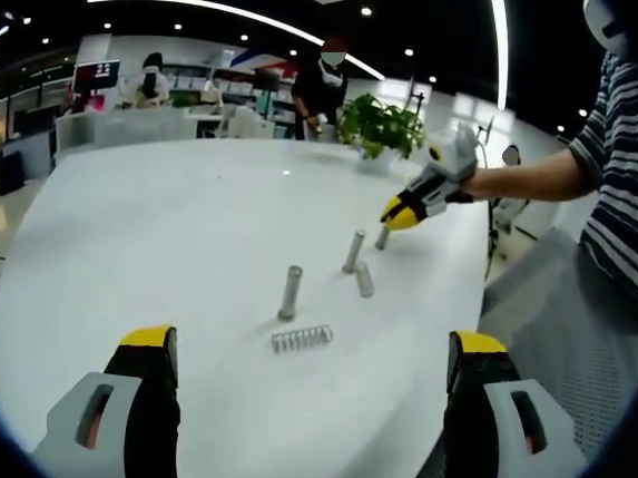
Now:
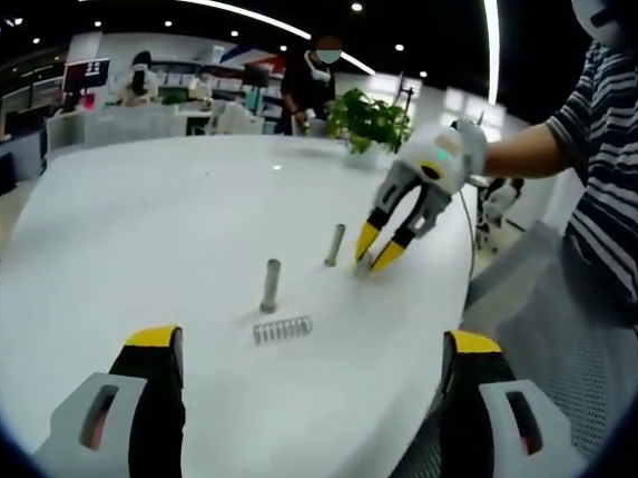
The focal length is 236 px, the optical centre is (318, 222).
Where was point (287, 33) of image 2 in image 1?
[297, 38]
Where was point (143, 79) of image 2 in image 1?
[154, 82]
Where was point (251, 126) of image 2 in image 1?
[262, 130]
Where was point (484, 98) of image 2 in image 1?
[494, 103]
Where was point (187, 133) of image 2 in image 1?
[198, 136]
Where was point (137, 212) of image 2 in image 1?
[148, 214]
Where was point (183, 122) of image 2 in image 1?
[193, 125]
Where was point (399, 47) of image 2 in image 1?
[408, 52]
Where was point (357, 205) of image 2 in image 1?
[371, 211]
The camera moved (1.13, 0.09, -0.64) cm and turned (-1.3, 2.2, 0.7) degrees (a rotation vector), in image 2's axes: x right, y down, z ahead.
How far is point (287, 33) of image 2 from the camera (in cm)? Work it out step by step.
In image 1: (297, 38)
Lens distortion: too large to triangulate
Depth: about 385.0 cm
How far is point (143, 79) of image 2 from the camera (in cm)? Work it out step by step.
In image 1: (154, 82)
Lens distortion: too large to triangulate
Depth: about 136.1 cm
